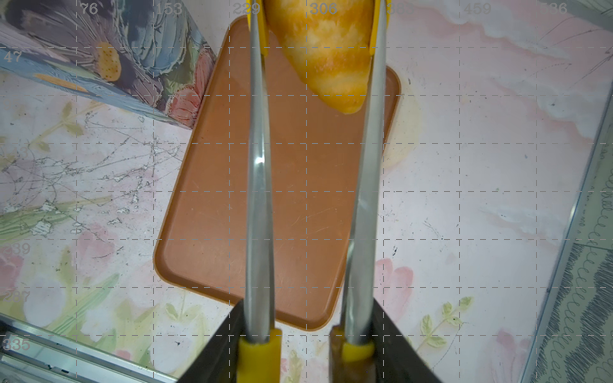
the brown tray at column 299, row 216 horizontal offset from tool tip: left by 0.4 inches
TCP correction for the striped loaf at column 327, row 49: right by 0.4 inches, then up by 3.8 inches
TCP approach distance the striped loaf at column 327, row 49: 2.1 inches
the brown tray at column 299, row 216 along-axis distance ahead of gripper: 8.1 inches
